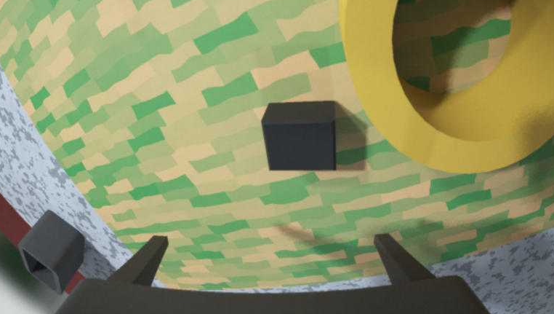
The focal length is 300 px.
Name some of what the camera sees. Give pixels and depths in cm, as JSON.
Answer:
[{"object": "bin", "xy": [52, 251], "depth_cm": 24.4}, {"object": "block", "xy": [300, 135], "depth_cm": 13.9}]

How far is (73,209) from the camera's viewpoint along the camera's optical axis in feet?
0.84

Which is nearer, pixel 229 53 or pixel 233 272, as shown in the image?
pixel 229 53

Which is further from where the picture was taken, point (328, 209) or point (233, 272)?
point (233, 272)

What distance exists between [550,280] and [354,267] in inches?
9.50

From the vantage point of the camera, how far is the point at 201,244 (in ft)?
0.79

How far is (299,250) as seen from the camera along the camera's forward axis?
22.3 cm

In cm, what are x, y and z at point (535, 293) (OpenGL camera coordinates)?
(29.6, -15.6, -22.8)

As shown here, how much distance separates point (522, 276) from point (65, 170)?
0.45 m

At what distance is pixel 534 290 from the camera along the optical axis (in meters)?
0.22

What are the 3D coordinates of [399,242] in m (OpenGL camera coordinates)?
(0.090, -0.062, -0.202)

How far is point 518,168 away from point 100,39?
0.27 metres

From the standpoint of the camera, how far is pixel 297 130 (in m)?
0.14

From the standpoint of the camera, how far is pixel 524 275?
0.693 feet

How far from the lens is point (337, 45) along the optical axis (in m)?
0.14

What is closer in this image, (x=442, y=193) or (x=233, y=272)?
(x=442, y=193)

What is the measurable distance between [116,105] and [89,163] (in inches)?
2.81

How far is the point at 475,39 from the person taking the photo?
11.8cm
